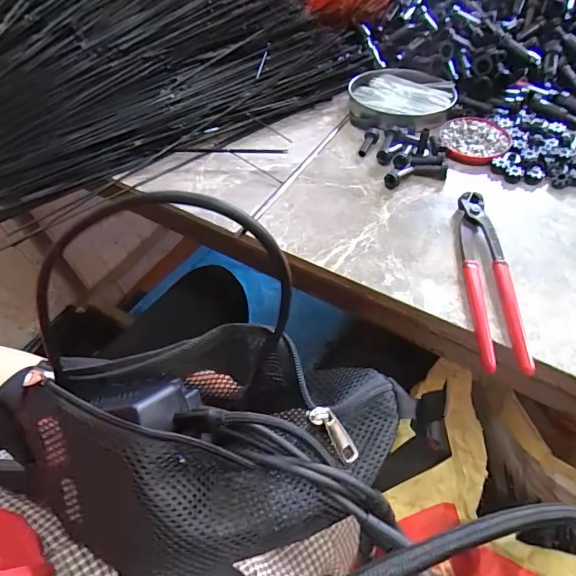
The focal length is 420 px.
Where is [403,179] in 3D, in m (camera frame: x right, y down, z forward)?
(0.132, -0.124, 0.484)

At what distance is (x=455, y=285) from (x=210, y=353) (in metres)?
0.249

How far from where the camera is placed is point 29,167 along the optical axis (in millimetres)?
513

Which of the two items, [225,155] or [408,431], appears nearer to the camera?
[408,431]

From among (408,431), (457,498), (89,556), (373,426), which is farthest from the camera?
(457,498)

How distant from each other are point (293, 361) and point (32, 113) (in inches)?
20.29

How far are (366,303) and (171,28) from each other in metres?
0.470

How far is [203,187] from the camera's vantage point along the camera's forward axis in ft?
1.640

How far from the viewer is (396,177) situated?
478 millimetres

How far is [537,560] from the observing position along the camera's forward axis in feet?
1.301

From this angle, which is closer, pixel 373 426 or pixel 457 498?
pixel 373 426

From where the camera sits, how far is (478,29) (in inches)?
23.52

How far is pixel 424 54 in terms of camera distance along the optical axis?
22.25 inches

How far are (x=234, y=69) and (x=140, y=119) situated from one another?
0.474 feet

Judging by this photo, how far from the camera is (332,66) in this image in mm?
583

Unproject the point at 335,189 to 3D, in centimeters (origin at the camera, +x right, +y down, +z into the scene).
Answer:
(5.5, -11.4, 48.9)

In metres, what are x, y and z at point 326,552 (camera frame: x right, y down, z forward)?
(0.036, 0.247, 0.395)

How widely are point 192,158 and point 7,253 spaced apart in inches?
26.81

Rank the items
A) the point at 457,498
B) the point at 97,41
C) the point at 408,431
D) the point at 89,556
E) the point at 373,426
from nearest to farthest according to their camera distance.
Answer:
the point at 373,426, the point at 89,556, the point at 408,431, the point at 457,498, the point at 97,41

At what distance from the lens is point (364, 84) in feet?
1.913

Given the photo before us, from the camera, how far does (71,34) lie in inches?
21.99

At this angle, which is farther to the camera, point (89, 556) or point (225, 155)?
point (225, 155)

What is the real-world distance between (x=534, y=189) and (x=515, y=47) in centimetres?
23.5
